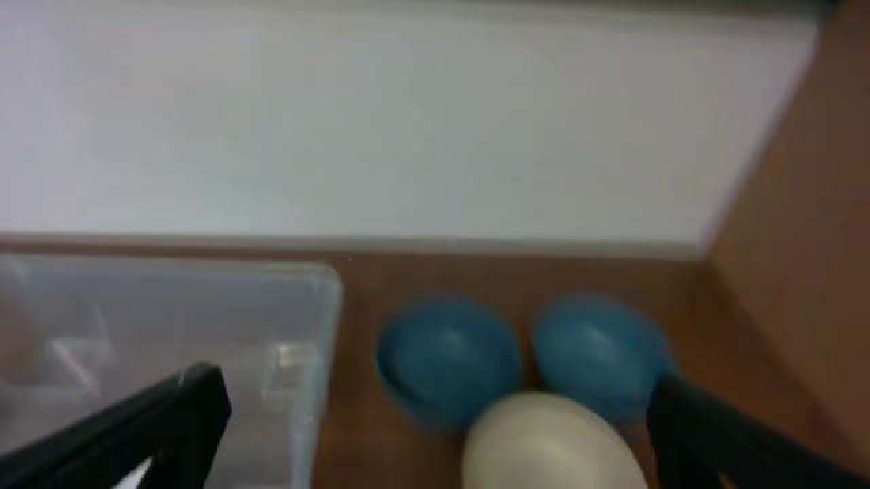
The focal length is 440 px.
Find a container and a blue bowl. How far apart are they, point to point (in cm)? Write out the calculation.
Container: at (113, 319), depth ~ 51.7 cm
Blue bowl: at (449, 361), depth ~ 56.5 cm
Gap across the image ~ 40.4 cm
Depth gap = 56.5 - 51.7 = 4.8 cm
Distance = sqrt(gap across the image**2 + depth gap**2) = sqrt(40.4**2 + 4.8**2) = 40.7 cm
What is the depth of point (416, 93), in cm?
55.9
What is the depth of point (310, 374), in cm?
53.4
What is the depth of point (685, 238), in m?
0.739
